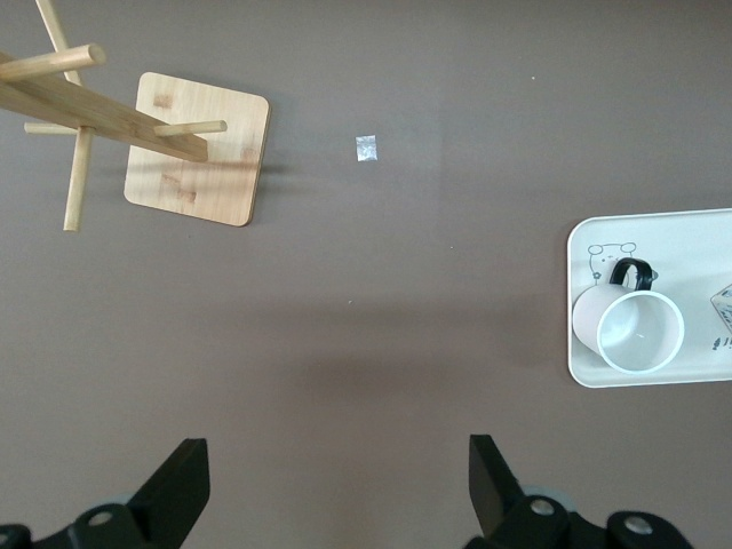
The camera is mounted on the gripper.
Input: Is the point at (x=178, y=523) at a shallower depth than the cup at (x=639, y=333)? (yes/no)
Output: yes
